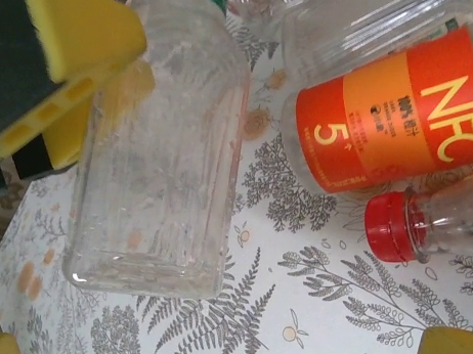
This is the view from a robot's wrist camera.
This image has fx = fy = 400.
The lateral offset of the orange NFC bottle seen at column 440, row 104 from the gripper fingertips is 9cm right.
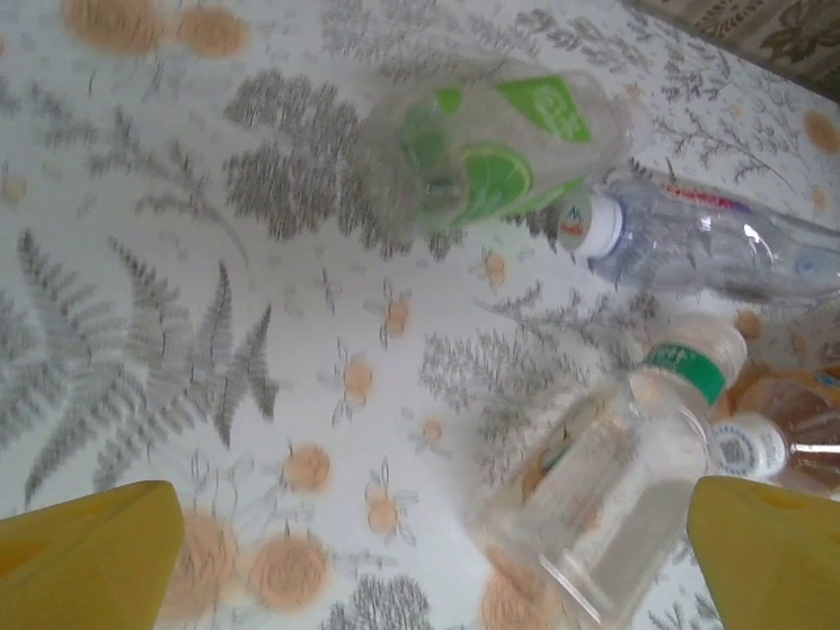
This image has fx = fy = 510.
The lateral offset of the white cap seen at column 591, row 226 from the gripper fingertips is 8cm right.
